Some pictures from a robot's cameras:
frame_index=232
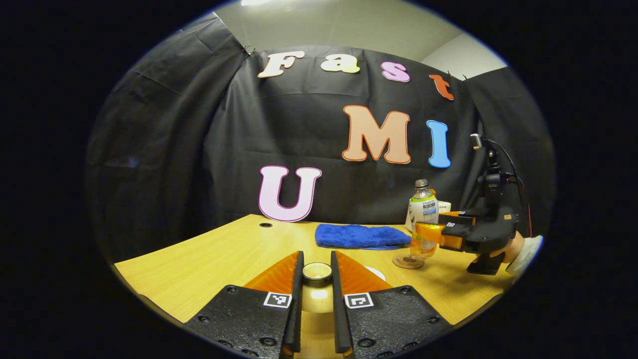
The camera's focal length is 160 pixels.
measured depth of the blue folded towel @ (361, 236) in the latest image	0.502 m
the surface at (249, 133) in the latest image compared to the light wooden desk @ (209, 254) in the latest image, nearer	the light wooden desk @ (209, 254) in the latest image
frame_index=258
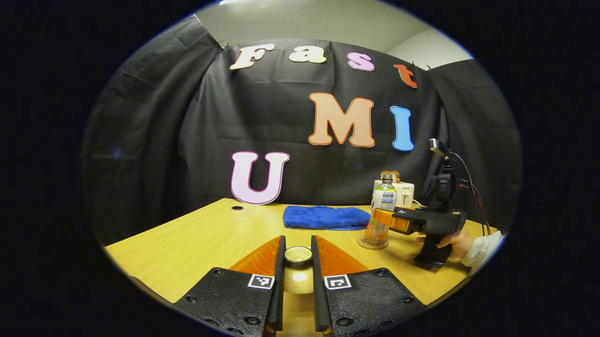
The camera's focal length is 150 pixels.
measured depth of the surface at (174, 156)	0.619 m
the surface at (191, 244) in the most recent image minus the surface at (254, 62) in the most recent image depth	-0.496 m
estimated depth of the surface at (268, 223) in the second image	0.492 m
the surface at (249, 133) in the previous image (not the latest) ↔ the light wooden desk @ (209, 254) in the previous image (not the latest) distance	0.767 m
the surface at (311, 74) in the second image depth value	0.729 m
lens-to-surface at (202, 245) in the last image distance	0.260 m
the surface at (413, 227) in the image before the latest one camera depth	0.289 m
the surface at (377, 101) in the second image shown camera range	0.729 m
